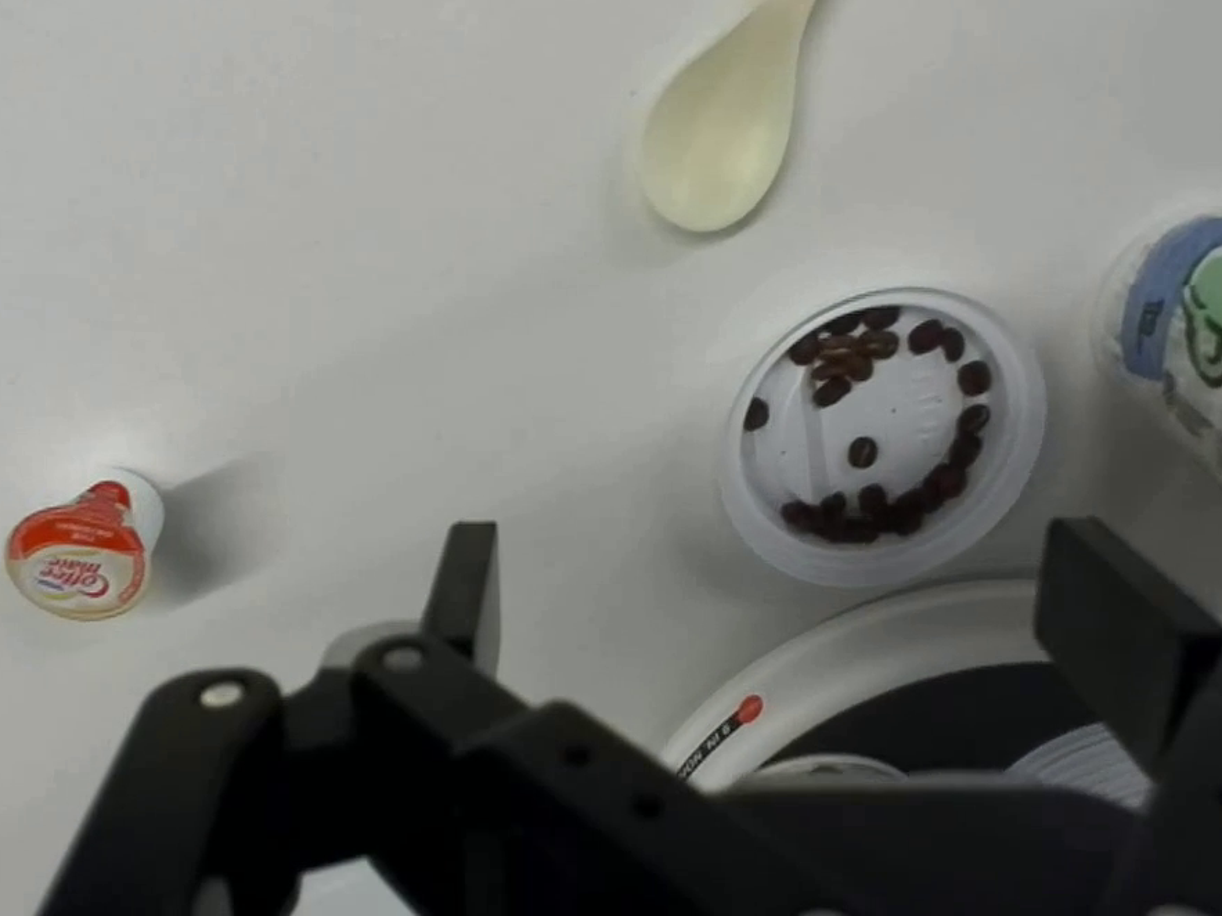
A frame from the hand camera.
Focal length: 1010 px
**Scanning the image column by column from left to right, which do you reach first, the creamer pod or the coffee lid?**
the creamer pod

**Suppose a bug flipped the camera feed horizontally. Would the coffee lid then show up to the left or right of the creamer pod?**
left

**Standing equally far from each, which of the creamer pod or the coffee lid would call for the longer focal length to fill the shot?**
the creamer pod

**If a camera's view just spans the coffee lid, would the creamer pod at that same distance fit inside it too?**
yes

